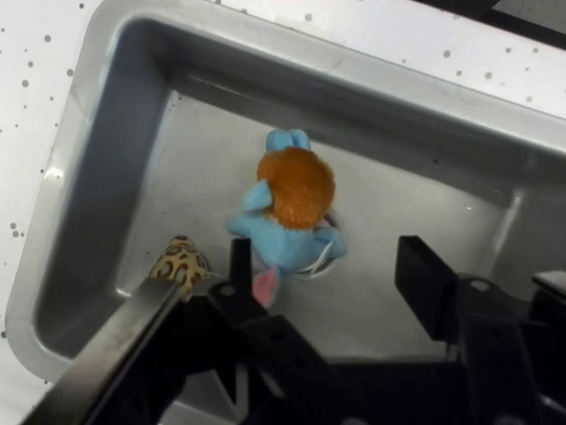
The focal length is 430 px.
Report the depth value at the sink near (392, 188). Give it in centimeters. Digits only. 25.6
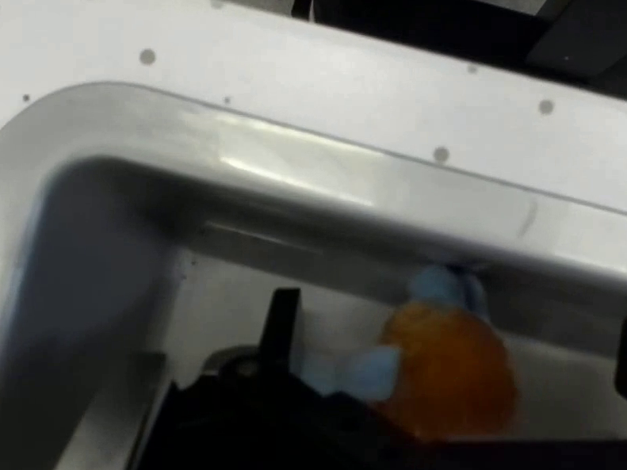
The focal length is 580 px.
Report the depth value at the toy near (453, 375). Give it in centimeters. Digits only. 14.4
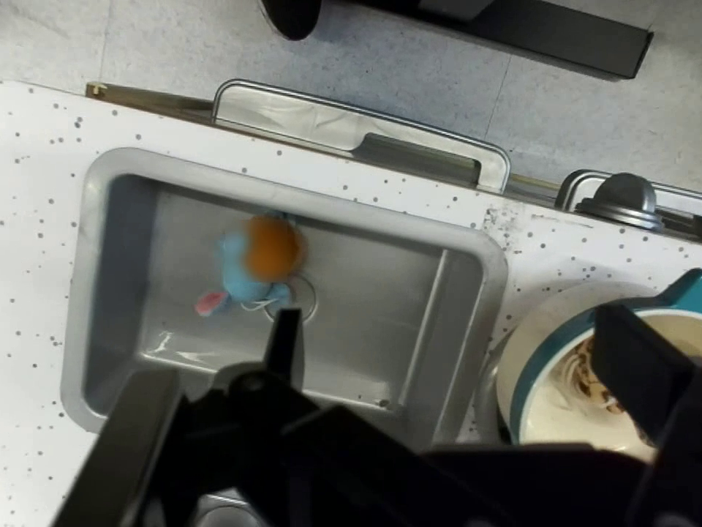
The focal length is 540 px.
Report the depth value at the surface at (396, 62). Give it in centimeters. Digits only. 82.9
